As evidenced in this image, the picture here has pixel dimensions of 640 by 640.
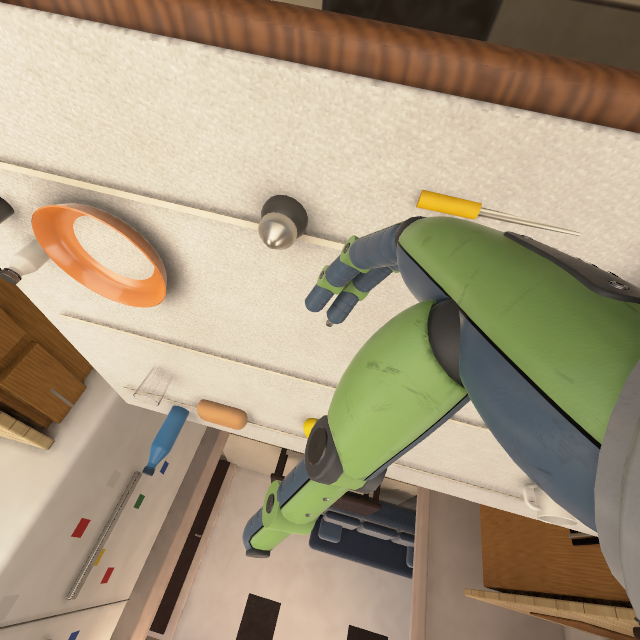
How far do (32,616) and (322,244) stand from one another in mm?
2464

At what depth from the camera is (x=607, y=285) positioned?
6.1cm

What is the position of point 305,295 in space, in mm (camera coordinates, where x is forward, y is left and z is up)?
(500, 22, 37)

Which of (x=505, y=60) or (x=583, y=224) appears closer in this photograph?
(x=505, y=60)

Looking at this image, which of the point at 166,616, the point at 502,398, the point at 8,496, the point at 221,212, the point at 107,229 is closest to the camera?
the point at 502,398

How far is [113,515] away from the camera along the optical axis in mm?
2111

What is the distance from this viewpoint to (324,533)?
13.664 feet

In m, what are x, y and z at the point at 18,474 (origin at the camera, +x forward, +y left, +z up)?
(1.592, 1.451, -0.744)

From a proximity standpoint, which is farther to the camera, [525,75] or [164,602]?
[164,602]

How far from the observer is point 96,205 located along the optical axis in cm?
45.8

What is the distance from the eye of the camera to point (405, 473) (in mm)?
1061

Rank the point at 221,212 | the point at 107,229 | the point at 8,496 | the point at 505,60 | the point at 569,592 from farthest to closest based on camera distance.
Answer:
the point at 569,592 > the point at 8,496 > the point at 107,229 > the point at 221,212 > the point at 505,60

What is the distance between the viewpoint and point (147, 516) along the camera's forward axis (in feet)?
8.760

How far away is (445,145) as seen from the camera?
0.295m

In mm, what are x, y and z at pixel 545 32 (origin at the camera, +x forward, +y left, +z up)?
(786, -536, 683)

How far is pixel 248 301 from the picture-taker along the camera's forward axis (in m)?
0.546

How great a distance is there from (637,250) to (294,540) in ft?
18.926

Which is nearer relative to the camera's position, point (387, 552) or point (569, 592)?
point (569, 592)

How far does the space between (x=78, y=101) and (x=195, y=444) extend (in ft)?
11.519

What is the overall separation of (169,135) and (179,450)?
10.393ft

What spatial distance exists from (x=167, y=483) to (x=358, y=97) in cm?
337.4

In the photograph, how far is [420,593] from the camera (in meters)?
2.943

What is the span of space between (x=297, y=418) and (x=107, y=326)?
0.515 meters
